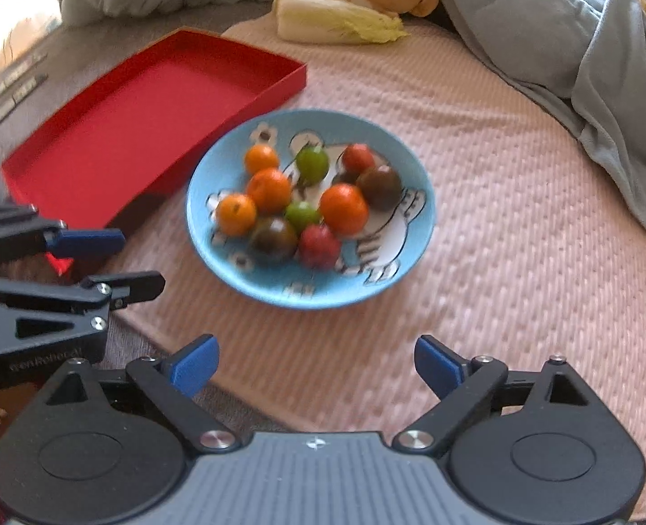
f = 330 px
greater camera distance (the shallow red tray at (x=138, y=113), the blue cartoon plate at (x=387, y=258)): the shallow red tray
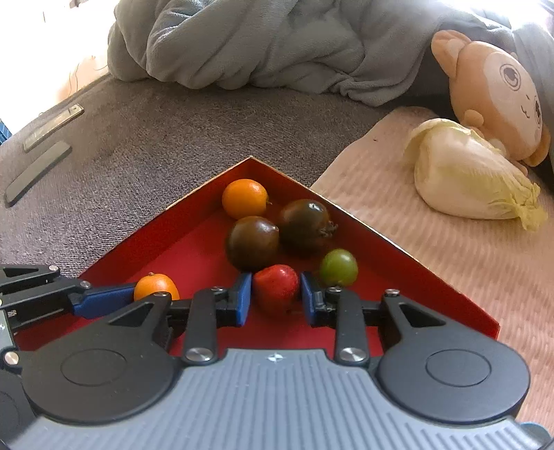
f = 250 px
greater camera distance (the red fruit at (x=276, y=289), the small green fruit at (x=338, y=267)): the small green fruit
